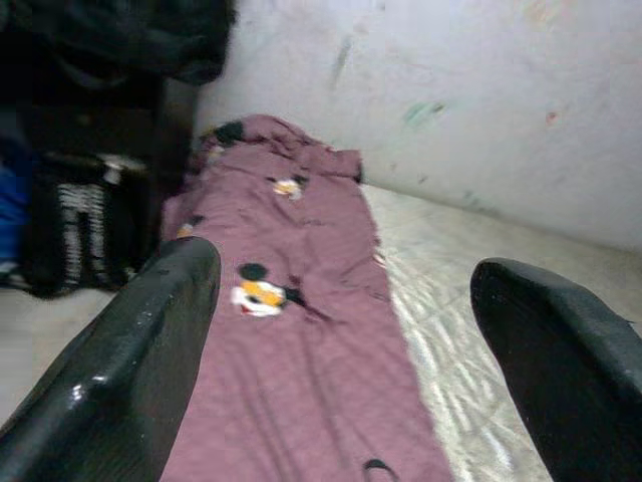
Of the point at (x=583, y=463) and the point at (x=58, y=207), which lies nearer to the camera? the point at (x=583, y=463)
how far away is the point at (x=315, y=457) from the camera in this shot about 47.4 cm
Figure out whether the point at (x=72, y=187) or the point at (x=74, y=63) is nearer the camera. the point at (x=74, y=63)
